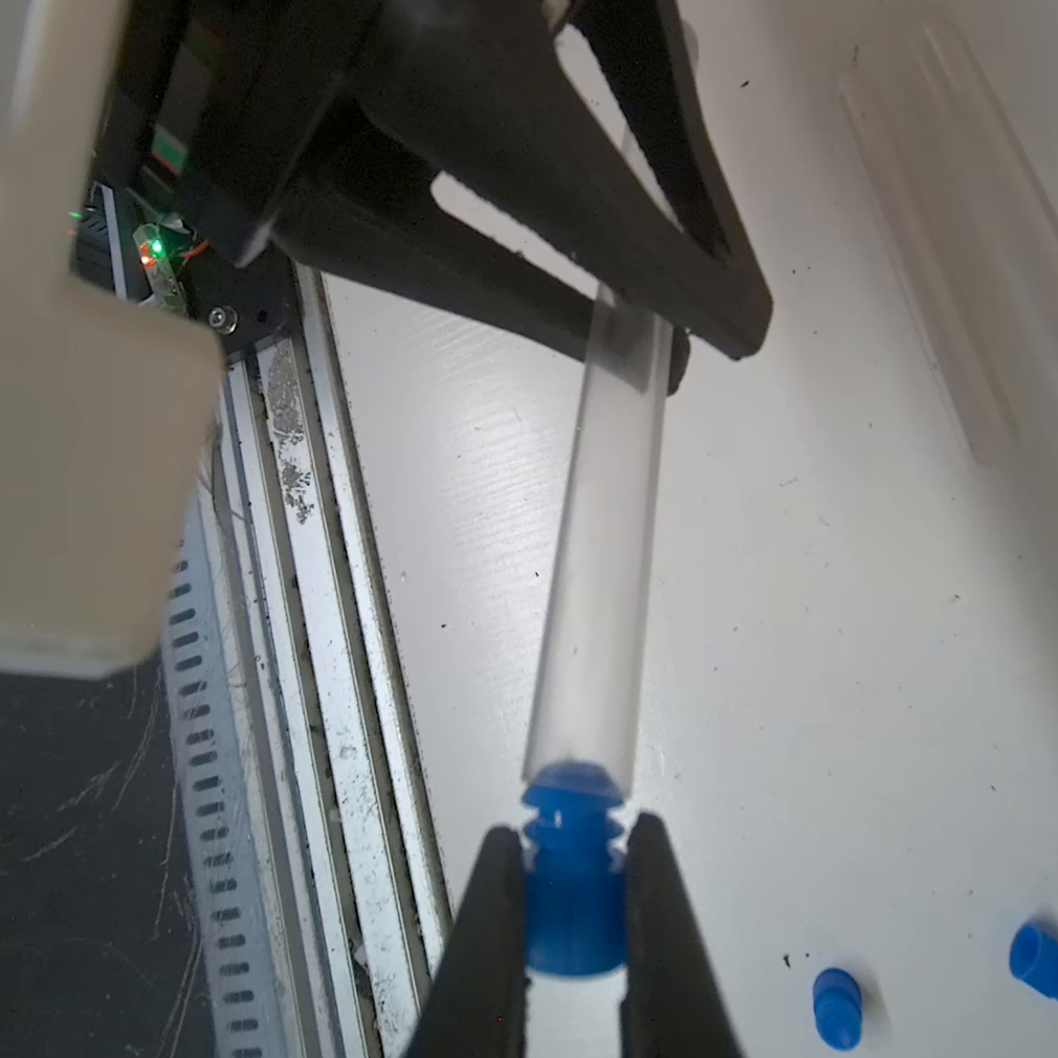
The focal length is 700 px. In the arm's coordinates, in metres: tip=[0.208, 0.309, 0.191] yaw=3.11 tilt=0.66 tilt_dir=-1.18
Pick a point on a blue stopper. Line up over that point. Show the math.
Blue stopper: at (575, 911)
Going straight down, the gripper lands at: (558, 869)
Offset right in the picture ≈ 0.006 m
Offset up in the picture ≈ 0.000 m
Picture right, in the arm's axes = (cos(yaw), sin(yaw)) = (cos(3.11), sin(3.11)) = (-1.000, 0.032)
Picture up, in the arm's axes = (-sin(yaw), cos(yaw)) = (-0.032, -1.000)
Move = offset right * picture right + offset up * picture up = 0.006 * (-1.000, 0.032) + 0.000 * (-0.032, -1.000) = (-0.006, 0.000) m
New position = tip + move = (0.208, 0.309) + (-0.006, 0.000) = (0.202, 0.309) m
Distance to move = sqrt((-0.006)^2 + 0.000^2) = 0.006 m
Lined up before the move (within 0.02 m)? 0.006 < 0.02, so yes
